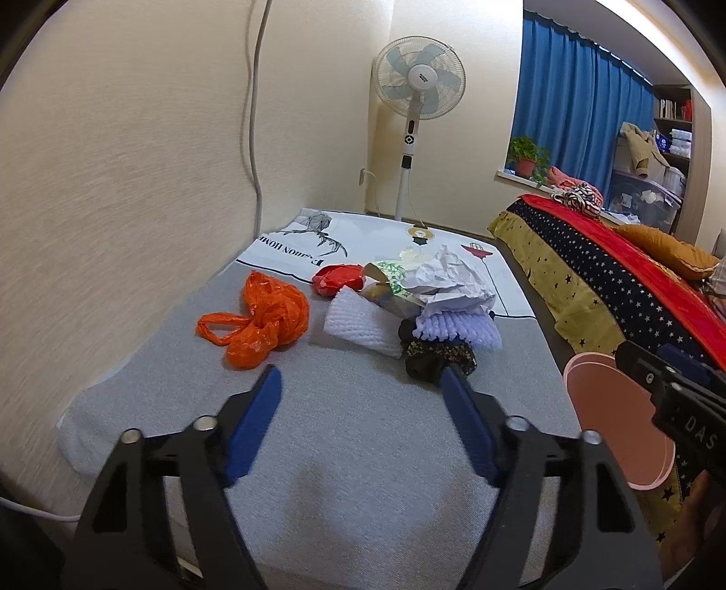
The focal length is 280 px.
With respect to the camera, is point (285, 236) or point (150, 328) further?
point (285, 236)

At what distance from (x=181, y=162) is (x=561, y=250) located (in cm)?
86.7

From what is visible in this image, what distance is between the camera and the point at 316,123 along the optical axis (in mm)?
582

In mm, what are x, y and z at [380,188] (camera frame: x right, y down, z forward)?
(102, -641, 1565)

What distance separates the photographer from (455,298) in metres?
0.248

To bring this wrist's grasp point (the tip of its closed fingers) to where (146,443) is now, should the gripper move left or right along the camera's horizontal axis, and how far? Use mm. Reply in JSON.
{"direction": "left", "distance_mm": 68}

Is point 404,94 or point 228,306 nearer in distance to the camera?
point 228,306

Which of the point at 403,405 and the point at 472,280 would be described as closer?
the point at 403,405

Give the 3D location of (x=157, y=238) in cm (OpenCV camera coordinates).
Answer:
(-21.9, -6.1, 23.4)

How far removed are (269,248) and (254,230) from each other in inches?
1.90

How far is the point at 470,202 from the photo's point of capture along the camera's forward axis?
60.14 inches

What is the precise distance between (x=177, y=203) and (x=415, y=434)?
33.6 cm

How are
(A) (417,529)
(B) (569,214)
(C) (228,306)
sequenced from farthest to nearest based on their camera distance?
(B) (569,214)
(C) (228,306)
(A) (417,529)

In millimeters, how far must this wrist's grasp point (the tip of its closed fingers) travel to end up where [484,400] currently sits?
62

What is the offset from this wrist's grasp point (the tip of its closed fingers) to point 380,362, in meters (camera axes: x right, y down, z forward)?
(0.017, 0.032, 0.149)

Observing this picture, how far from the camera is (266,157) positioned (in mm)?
413

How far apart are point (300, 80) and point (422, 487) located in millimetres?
642

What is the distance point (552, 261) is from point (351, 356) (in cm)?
71.2

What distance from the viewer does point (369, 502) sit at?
15.6cm

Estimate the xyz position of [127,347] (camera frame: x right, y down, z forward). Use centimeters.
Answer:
(-24.4, 5.3, 20.9)

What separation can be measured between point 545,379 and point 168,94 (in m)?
0.514

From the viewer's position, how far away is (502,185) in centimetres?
143.6

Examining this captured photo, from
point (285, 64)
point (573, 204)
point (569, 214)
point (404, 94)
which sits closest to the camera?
point (285, 64)

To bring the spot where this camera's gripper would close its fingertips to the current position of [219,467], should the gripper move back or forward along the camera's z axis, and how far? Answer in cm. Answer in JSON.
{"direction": "back", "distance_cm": 7.4}

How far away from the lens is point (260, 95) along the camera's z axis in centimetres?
32.4

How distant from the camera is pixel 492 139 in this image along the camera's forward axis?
1.294 metres

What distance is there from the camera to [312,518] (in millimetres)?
140
